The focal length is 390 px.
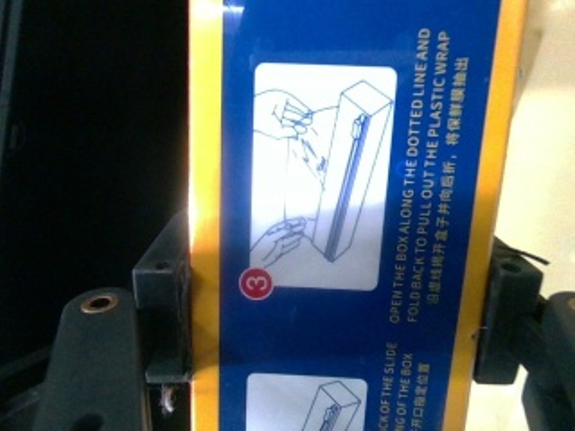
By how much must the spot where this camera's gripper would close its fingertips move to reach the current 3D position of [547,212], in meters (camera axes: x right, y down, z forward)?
(0.148, -0.008, 0.122)

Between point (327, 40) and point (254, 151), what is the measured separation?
0.075 ft

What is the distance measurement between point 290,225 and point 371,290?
0.067 ft

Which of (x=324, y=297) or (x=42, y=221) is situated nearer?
(x=324, y=297)

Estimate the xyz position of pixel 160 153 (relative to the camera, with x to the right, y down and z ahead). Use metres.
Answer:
(-0.280, -0.137, 0.855)

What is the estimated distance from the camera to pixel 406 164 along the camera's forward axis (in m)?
0.071

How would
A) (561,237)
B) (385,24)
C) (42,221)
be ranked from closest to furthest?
(385,24), (561,237), (42,221)

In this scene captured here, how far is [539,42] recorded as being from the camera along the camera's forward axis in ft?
0.815

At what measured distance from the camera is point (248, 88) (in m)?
0.069

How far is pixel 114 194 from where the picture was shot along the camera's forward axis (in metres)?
0.826

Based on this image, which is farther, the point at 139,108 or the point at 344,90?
the point at 139,108

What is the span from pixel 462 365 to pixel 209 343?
0.169ft

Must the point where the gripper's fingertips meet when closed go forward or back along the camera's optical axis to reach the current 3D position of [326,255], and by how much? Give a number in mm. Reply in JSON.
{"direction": "back", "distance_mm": 37}

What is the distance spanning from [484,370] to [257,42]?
0.076m

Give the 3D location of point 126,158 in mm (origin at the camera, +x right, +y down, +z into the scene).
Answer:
(-342, -120, 819)

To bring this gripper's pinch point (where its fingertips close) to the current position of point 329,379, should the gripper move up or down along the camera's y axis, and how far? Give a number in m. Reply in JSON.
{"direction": "down", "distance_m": 0.028}

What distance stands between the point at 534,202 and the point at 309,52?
0.749 ft

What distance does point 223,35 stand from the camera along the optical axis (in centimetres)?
6.7

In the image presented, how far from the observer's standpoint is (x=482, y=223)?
7.3 centimetres

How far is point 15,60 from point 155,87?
24.6cm

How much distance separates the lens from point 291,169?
72mm

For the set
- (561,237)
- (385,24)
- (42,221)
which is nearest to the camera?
(385,24)

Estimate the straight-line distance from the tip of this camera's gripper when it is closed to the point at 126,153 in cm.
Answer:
79.6

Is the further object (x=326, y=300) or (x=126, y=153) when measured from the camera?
(x=126, y=153)

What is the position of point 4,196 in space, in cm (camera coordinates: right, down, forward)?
(-52.7, -3.5, 70.9)

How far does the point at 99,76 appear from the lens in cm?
74.8

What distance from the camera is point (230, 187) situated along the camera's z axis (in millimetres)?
73
